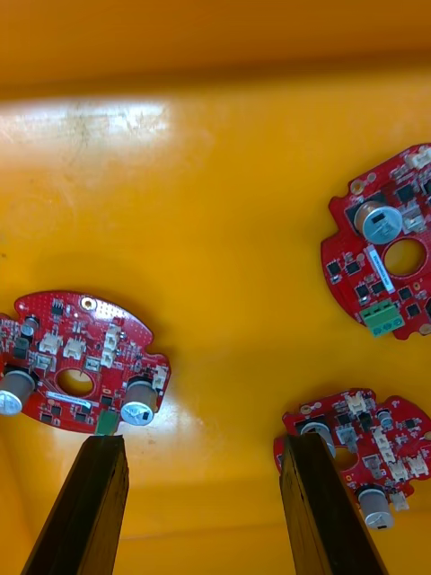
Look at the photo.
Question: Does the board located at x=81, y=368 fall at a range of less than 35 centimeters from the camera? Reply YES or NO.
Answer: YES

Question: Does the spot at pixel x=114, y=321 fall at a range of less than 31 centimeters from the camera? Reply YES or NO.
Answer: YES

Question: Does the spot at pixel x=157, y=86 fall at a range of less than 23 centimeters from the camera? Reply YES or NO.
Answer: YES

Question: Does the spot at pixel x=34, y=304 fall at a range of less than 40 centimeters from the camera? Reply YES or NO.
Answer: YES

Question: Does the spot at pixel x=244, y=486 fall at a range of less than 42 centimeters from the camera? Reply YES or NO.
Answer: YES

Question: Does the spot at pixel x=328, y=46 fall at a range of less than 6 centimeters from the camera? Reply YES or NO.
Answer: NO

